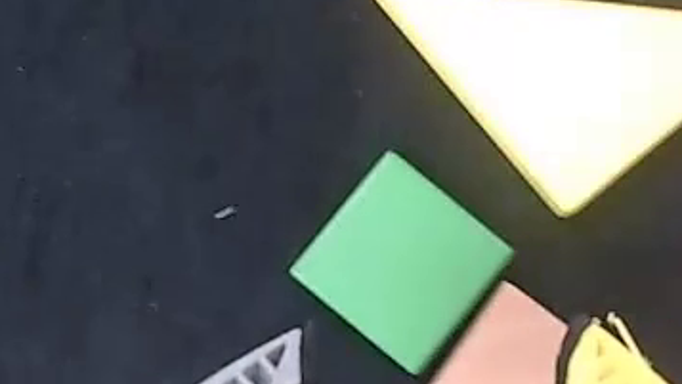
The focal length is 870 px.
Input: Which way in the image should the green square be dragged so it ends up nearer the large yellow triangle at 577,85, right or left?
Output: Right
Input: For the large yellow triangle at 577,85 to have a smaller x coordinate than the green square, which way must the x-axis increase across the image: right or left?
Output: Left
